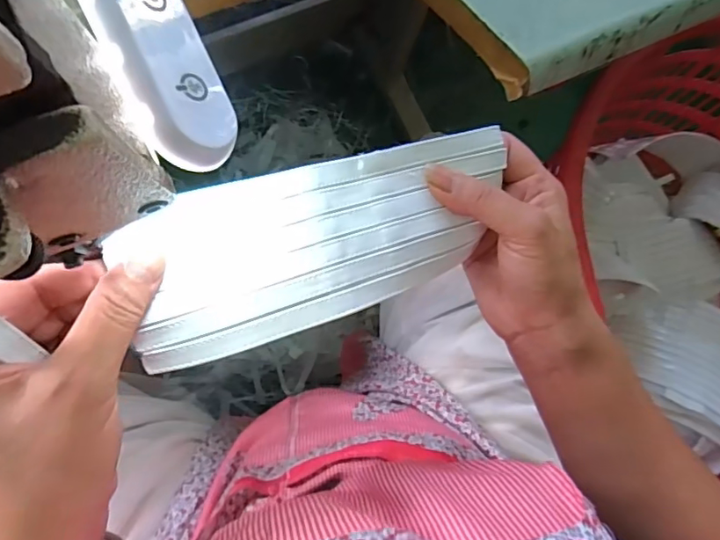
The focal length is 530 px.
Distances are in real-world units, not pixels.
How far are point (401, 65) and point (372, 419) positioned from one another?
760 millimetres

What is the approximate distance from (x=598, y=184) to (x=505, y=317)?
60.1cm

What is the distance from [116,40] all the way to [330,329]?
2.474 ft

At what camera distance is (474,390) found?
1.646 feet

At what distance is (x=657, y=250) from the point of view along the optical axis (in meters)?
0.769

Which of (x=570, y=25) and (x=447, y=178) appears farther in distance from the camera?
(x=570, y=25)

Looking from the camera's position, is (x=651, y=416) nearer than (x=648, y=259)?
Yes

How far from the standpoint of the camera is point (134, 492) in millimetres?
487

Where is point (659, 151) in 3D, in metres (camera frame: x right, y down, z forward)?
(0.511, -0.201, 0.883)

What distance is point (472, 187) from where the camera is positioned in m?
0.295

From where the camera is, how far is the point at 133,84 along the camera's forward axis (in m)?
0.174

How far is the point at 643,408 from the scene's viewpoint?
0.320m

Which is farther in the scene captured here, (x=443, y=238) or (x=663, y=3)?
(x=663, y=3)

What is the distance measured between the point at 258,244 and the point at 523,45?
0.935ft

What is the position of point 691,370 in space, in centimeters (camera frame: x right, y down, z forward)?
(46.0, 14.0, 71.7)

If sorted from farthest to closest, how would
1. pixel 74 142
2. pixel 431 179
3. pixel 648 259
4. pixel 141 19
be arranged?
pixel 648 259, pixel 431 179, pixel 141 19, pixel 74 142

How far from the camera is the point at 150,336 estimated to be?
0.247 m

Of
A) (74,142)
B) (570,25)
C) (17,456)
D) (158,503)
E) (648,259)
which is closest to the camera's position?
(74,142)

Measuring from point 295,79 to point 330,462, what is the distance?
939mm

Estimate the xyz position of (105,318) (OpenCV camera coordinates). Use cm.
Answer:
(-10.1, 1.9, 21.7)

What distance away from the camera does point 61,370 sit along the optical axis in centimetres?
20.8

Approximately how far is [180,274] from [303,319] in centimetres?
6.1

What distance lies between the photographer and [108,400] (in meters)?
0.217
